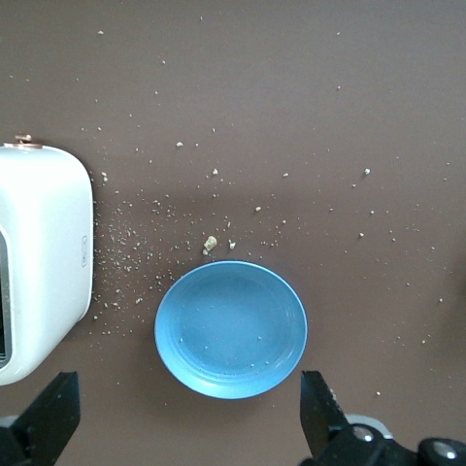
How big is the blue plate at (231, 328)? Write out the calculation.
True size ~ 19.8 cm
Opposite edges: (154, 330), (307, 330)
Apparent size = 307 - 154 = 153 px
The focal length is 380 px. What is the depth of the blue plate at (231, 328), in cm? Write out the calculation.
Distance from the camera = focal length * true size / apparent size = 380 * 19.8 / 153 = 49.2 cm
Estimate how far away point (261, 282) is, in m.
0.479
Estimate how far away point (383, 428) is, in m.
0.549
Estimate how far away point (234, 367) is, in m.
0.522
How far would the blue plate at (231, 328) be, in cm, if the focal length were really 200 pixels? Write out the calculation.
Distance from the camera = focal length * true size / apparent size = 200 * 19.8 / 153 = 25.9 cm
